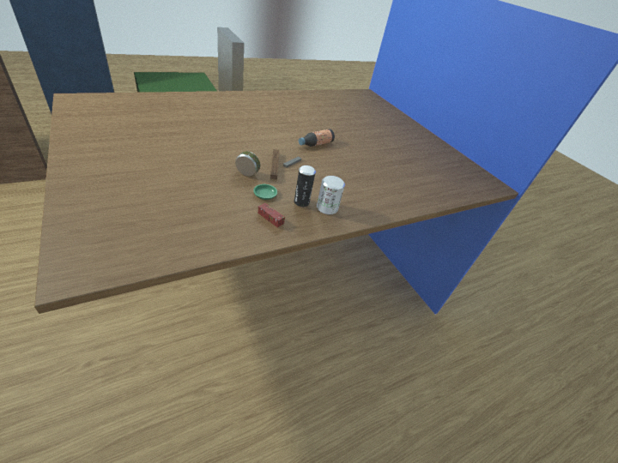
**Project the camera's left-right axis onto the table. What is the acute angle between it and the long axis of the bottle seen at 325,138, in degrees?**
37°

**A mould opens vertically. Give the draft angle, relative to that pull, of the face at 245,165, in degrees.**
0°

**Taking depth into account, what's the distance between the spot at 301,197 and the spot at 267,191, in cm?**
13.7 cm

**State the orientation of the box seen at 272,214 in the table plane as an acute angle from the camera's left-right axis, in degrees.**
41°

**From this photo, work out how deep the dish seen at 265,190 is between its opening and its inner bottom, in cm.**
1.1 cm

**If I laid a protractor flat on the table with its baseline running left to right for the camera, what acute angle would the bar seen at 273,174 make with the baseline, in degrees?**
88°

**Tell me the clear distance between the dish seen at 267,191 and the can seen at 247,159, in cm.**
5.2 cm

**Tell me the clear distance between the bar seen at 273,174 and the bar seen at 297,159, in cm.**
1.8 cm

